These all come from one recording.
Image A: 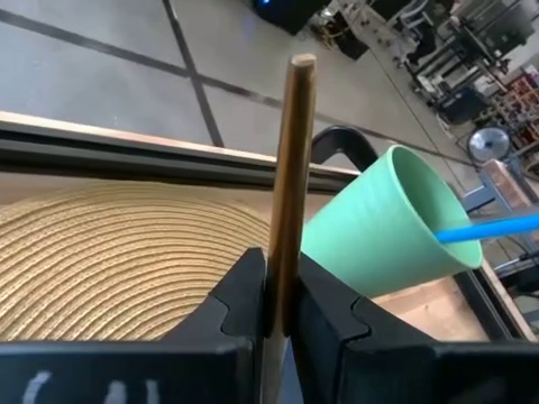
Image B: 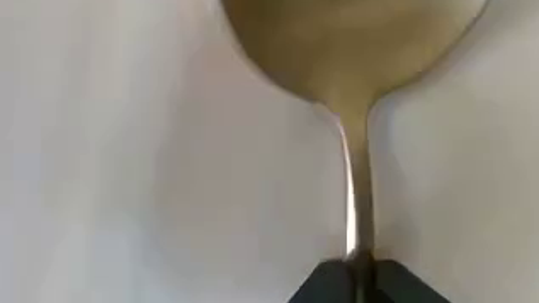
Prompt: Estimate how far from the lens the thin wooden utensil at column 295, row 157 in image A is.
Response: Roughly 7.6 centimetres from the viewpoint.

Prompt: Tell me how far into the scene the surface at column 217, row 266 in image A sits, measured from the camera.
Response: Its depth is about 24.5 centimetres.

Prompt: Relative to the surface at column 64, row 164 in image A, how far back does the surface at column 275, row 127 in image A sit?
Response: I'd say 197.4 centimetres.

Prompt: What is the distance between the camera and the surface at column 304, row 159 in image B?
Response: 10.0 centimetres or so.

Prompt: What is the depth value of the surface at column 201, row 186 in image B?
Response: The depth is 9.9 centimetres.

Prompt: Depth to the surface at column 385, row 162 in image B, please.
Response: Roughly 10.2 centimetres from the viewpoint.

